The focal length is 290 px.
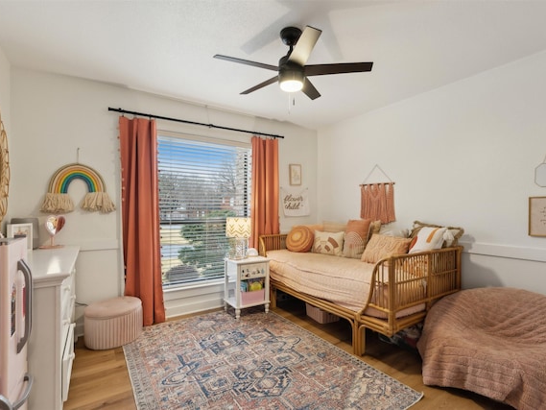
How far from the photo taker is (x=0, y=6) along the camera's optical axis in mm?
1779

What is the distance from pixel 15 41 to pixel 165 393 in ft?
8.99

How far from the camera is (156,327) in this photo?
2.93 m

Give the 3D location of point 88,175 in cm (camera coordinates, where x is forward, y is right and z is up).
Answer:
(282, -179, 29)

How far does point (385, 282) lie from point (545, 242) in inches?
53.4

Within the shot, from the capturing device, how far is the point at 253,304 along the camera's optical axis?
10.6 ft

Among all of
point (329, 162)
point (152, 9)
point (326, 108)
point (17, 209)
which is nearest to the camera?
point (152, 9)

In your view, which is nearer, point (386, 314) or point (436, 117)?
point (386, 314)

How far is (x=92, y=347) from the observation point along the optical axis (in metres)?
2.47

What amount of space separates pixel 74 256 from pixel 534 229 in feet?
11.7

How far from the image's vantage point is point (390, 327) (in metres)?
2.11

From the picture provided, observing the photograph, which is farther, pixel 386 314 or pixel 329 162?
pixel 329 162

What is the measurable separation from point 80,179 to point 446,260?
3.53 meters

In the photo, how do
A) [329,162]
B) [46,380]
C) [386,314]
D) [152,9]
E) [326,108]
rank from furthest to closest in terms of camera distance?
[329,162], [326,108], [386,314], [152,9], [46,380]

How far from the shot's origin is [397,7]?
176 centimetres

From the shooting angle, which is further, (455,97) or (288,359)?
(455,97)

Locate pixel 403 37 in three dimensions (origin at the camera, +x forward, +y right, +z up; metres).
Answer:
(2.07, 0.95, 1.22)

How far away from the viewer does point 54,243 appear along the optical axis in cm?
262

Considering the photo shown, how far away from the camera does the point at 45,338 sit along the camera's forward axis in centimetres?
145

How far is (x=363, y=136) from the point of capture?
3.78m

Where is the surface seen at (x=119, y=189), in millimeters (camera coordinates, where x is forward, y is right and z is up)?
(2969, -1573, 158)

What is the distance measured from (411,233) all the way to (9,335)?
3.11 meters

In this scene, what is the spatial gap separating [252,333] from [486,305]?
6.56 ft
